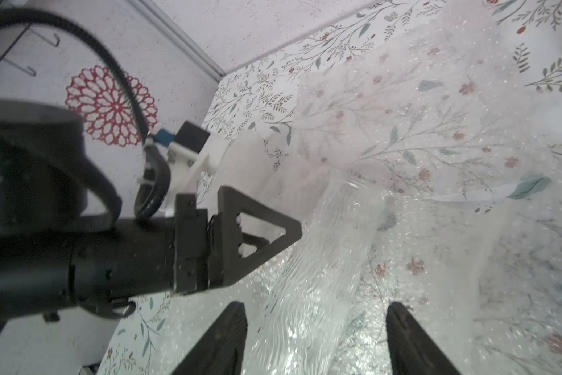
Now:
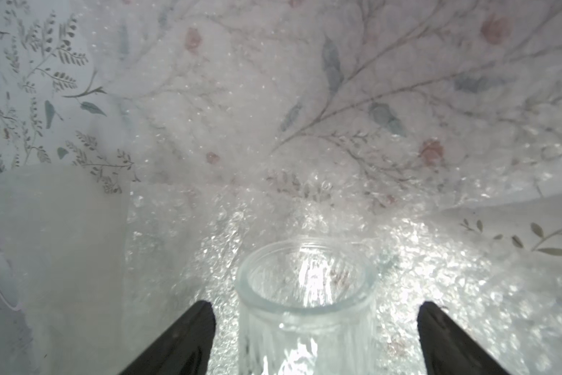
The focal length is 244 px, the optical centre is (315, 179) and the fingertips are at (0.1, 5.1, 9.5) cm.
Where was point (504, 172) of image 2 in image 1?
[452, 187]
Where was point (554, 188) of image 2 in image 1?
[470, 197]
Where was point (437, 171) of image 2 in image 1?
[425, 182]
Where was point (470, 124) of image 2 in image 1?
[443, 166]
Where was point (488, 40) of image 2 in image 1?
[455, 138]
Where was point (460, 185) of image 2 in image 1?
[433, 189]
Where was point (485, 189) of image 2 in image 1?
[442, 192]
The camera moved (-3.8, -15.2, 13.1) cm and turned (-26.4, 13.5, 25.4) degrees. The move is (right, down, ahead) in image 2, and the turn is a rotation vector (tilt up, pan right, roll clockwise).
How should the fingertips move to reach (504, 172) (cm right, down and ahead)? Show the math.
Same point in image 1: (452, 187)
Lens distortion: small
Without the rotation = (452, 187) rotated by (26.4, -13.5, -25.4) degrees = (363, 23)
Shift in y = 23 - 172 = -149 px
Pixels from centre = 23 - 179 = -156 px
Depth = (focal length * move down - pixels from centre * move ahead) / shift = (244 * (-15.2) - (-156) * 13.1) / (-149) = (-3708.8 - (-2043.6)) / (-149) = -1665.2 / (-149) = 11.2 cm
Right of the camera = (x - centre x) * depth / focal length = (504 - 315) * 11.2 / 244 = 8.7 cm
Down from the camera = (y - centre y) * depth / focal length = (172 - 179) * 11.2 / 244 = -0.3 cm
Offset = (right, down, depth) - fingertips = (8.7, -0.3, 11.2) - (0.1, 5.1, 9.5) = (8.6, -5.4, 1.7) cm
Between the fingers? no
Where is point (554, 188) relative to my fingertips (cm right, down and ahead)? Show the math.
Same point in image 1: (470, 197)
Lens distortion: small
Without the rotation = (470, 197) rotated by (26.4, -13.5, -25.4) degrees = (382, 27)
Shift in x = 382 - 554 = -172 px
Pixels from centre = 382 - 315 = 67 px
Depth = (focal length * move right - pixels from centre * move ahead) / shift = (244 * (-3.8) - 67 * 13.1) / (-172) = (-927.2 - 877.7) / (-172) = -1804.9 / (-172) = 10.5 cm
Right of the camera = (x - centre x) * depth / focal length = (554 - 315) * 10.5 / 244 = 10.3 cm
Down from the camera = (y - centre y) * depth / focal length = (188 - 179) * 10.5 / 244 = 0.4 cm
Offset = (right, down, depth) - fingertips = (10.3, 0.4, 10.5) - (0.1, 5.1, 9.5) = (10.2, -4.7, 1.0) cm
Between the fingers? no
